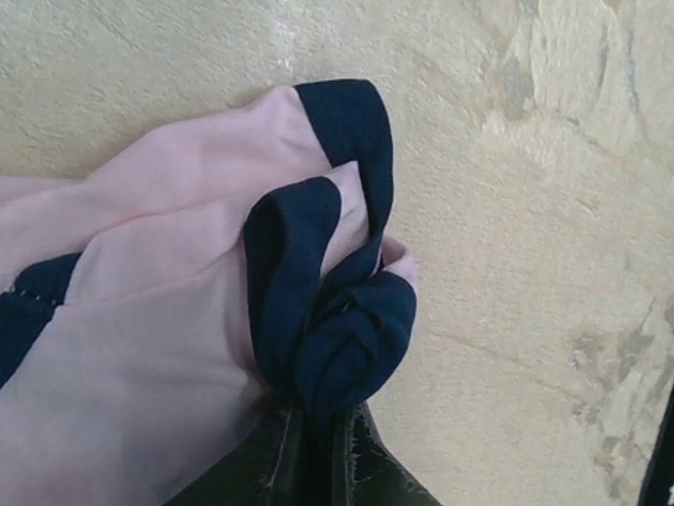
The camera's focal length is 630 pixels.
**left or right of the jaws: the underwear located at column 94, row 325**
left

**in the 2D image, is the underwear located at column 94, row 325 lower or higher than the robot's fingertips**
higher

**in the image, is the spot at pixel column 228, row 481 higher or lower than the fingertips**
lower

